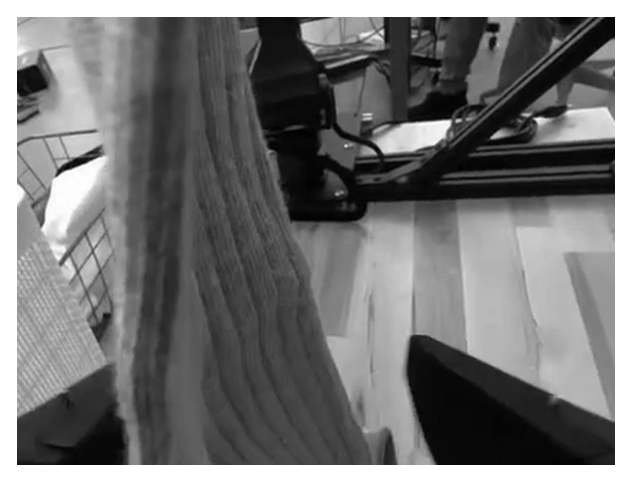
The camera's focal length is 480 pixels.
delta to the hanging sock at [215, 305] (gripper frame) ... Left 2 cm, up 2 cm, back 2 cm.
